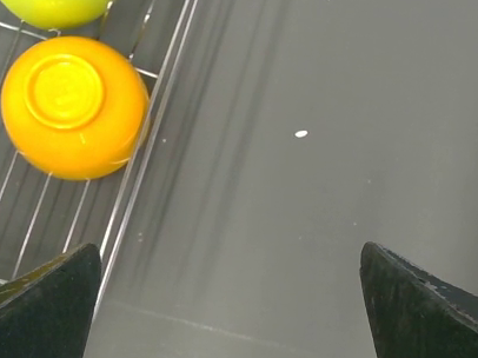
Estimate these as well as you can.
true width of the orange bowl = 9.6 centimetres
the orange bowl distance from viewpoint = 31.5 centimetres
